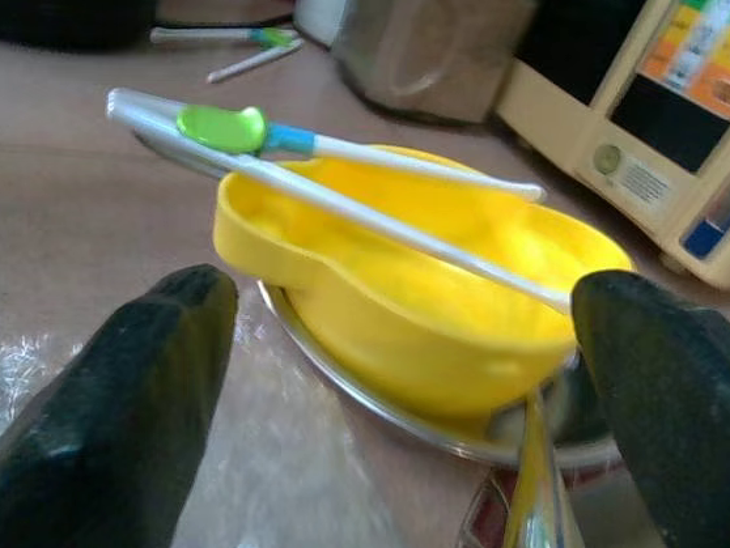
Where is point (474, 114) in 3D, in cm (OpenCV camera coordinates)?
(8.4, -12.3, 40.0)

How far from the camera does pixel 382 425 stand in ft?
0.539

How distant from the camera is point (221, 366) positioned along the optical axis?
0.092 meters

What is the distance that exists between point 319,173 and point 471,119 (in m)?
0.243

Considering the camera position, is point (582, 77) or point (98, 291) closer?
point (98, 291)

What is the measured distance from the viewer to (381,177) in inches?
8.30

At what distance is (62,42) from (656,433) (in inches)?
13.96

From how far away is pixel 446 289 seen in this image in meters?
0.230

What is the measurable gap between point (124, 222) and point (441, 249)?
12.1 centimetres

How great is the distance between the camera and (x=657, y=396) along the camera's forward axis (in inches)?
2.85

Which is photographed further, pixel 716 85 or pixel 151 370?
pixel 716 85

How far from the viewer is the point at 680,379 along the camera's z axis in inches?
2.65

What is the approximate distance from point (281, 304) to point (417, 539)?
3.10 inches

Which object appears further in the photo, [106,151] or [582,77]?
[582,77]

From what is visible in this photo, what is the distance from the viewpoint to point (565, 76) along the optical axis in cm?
36.1

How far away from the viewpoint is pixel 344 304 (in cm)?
15.0

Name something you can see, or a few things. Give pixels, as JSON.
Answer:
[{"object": "green joint", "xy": [221, 124]}]

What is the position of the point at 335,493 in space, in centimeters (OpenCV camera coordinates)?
(-0.8, 5.8, 14.1)
